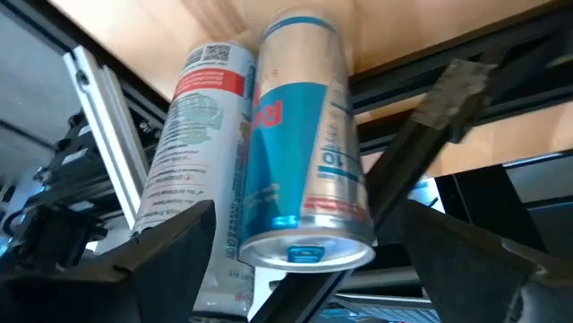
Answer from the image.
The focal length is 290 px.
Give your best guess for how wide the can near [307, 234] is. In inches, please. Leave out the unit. 1.9
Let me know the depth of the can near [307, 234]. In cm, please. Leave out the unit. 9.9
